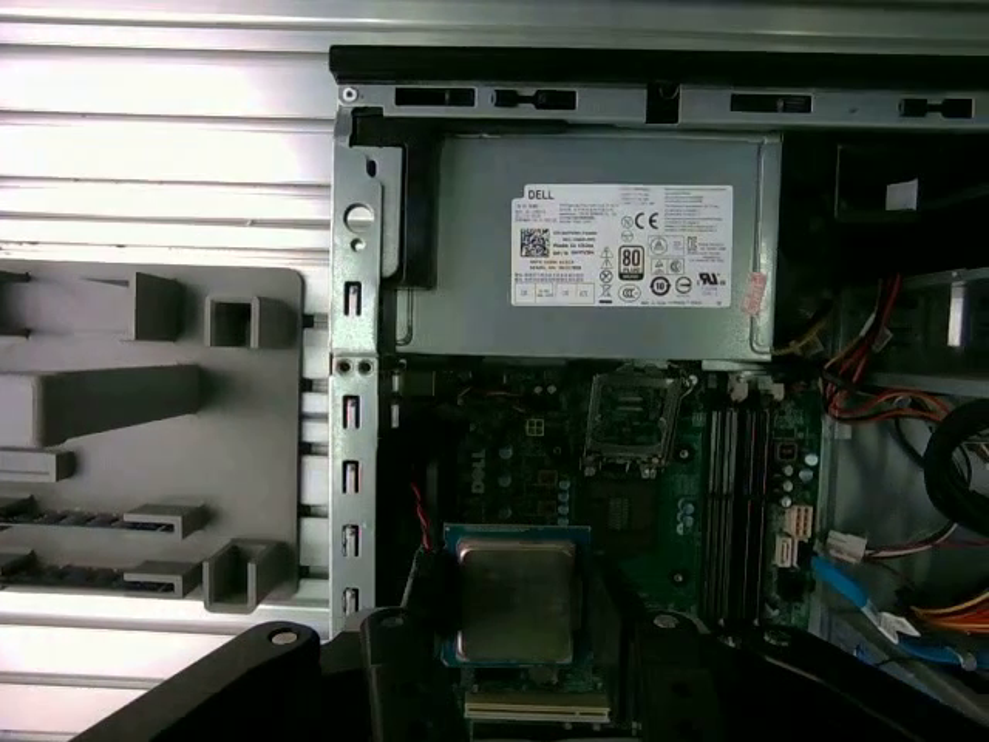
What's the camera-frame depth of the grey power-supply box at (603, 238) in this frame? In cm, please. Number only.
21.5
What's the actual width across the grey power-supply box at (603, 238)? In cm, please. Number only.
7.9
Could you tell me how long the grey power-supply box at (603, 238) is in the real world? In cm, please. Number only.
11.9
